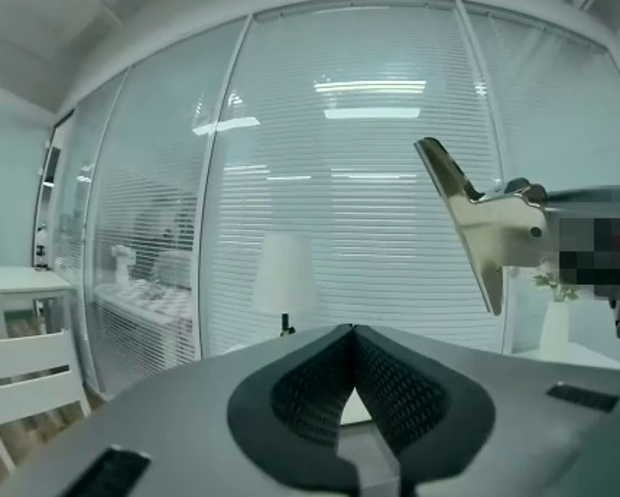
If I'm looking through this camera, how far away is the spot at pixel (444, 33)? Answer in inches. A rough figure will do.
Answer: 22 inches.
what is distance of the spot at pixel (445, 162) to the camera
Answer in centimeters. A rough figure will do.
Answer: 13 centimeters.
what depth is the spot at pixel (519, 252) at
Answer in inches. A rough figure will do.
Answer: 5 inches.
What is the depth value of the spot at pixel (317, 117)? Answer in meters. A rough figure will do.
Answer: 0.71 meters.
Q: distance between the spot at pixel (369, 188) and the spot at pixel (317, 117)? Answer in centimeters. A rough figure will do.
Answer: 33 centimeters.
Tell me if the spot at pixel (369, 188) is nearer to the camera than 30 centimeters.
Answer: No.
